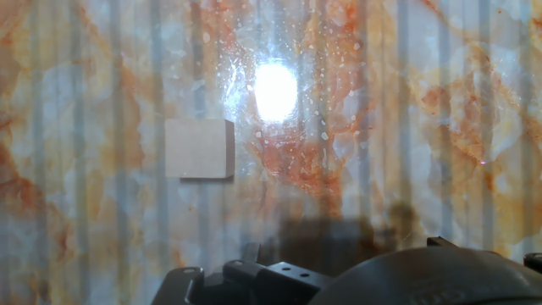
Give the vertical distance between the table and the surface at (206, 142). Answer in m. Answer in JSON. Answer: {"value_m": 0.06}
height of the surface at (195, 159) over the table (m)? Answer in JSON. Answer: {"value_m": 0.06}
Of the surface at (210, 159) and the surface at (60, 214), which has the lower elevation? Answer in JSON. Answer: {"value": "surface at (60, 214)"}
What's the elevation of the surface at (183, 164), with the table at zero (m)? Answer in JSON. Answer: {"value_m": 0.06}
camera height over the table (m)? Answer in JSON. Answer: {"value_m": 0.43}
